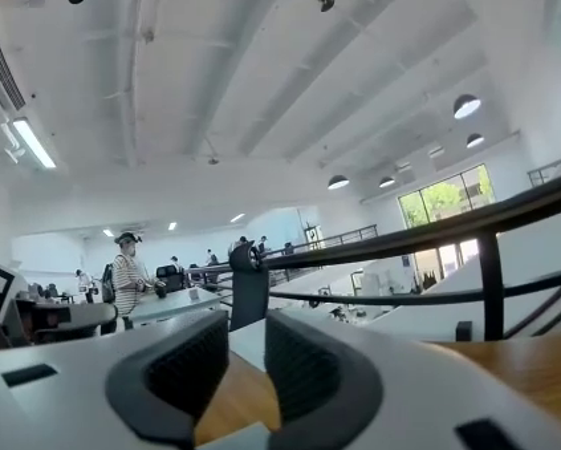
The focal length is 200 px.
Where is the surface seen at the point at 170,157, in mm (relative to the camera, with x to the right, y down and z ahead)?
(-2438, -1518, 3867)

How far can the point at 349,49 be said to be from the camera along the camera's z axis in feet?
8.216

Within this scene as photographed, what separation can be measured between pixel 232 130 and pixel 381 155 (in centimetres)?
466.1

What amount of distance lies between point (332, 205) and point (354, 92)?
3.277 m

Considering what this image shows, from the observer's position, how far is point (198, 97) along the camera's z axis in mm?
2638

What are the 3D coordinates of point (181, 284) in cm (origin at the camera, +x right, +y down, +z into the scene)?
(-150.7, 95.1, 278.2)

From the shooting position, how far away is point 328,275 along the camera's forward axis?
228.13 inches

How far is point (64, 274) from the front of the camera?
328.8 cm

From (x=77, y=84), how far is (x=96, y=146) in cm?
140.8

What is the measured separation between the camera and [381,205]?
6574 millimetres

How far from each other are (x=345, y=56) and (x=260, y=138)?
2390mm

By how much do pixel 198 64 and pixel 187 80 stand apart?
1.009 ft

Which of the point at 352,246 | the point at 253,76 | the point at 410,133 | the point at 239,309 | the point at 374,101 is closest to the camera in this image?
the point at 352,246

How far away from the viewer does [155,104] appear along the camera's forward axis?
2.360 m

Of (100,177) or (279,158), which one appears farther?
(279,158)

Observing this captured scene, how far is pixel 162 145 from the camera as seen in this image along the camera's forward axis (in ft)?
11.018

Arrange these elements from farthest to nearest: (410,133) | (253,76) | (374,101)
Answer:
(410,133) → (374,101) → (253,76)

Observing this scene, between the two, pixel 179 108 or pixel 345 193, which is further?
pixel 345 193

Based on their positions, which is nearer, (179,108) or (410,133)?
(179,108)

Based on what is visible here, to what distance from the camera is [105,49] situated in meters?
1.184

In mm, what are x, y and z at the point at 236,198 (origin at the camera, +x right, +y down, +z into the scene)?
(-1052, -642, 4701)

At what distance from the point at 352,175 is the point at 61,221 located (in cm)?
825.0

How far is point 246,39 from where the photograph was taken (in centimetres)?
186.1
